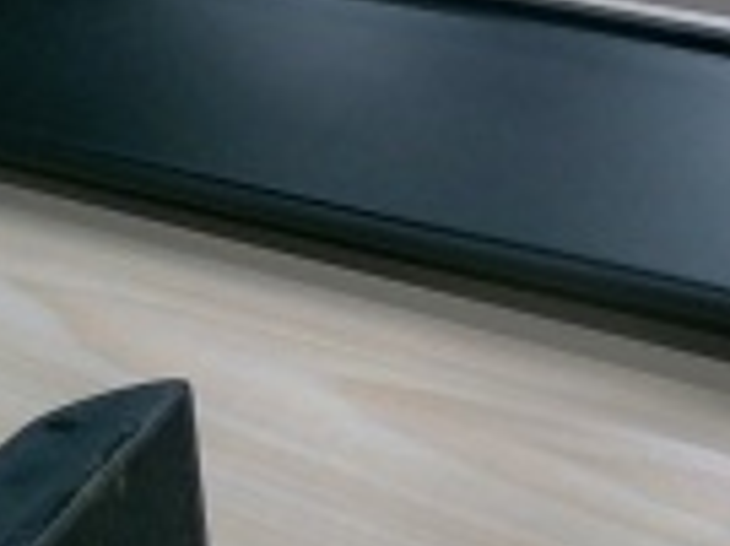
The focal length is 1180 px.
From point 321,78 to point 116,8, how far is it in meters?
0.120

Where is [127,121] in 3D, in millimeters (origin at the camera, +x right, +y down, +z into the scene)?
(-74, -48, 402)

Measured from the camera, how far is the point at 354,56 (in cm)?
47.4

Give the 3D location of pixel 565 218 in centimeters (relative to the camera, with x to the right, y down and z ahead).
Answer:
(5.8, -1.6, 34.0)

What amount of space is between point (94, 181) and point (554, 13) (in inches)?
9.19

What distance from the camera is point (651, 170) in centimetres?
37.3

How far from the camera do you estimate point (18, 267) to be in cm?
33.5

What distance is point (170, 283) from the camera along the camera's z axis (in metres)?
0.326

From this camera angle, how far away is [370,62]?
465 mm

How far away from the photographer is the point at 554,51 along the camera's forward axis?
0.484 m

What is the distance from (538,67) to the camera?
0.465 m

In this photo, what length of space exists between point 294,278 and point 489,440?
8.9cm

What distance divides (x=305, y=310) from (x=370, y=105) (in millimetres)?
134

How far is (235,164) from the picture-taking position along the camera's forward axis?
0.372 metres

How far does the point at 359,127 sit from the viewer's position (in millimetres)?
406

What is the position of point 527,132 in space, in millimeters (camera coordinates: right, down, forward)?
(56, -48, 401)

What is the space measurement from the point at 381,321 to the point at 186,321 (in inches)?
1.88

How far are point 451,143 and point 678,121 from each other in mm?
85
